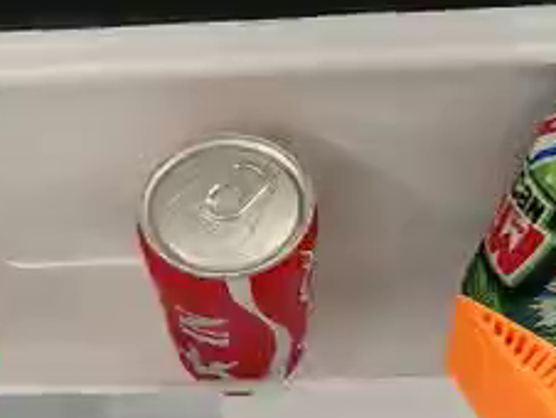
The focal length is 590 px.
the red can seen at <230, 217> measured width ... 5 cm.
